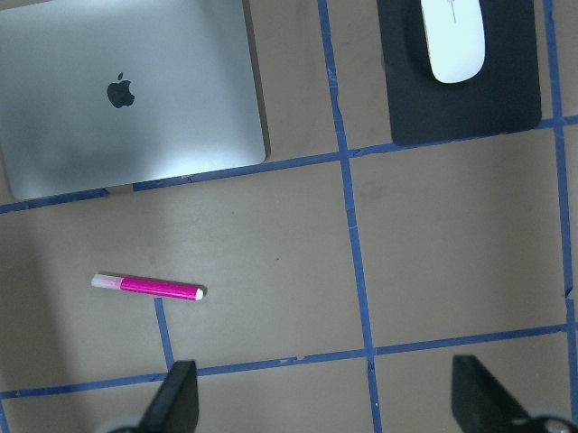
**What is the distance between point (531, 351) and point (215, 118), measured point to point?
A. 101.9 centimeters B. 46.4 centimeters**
B.

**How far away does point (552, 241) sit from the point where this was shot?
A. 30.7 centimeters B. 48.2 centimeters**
B.

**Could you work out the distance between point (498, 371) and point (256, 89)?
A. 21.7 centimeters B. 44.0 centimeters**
B.

